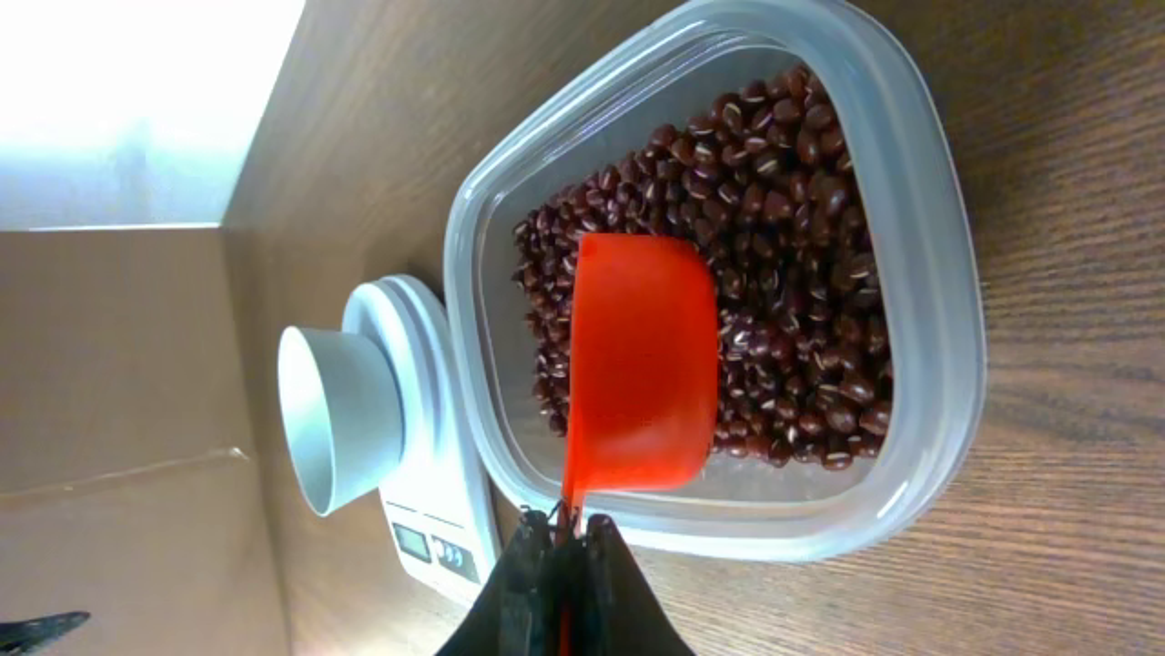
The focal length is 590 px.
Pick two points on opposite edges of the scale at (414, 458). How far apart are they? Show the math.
Actual size ~ 21.2 cm
Edges: (347, 304), (417, 577)
Apparent size = sqrt((417 - 347)**2 + (577 - 304)**2) = 282 px
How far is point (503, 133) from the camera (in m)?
0.32
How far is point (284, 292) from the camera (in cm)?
74.5
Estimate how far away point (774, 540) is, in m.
0.12
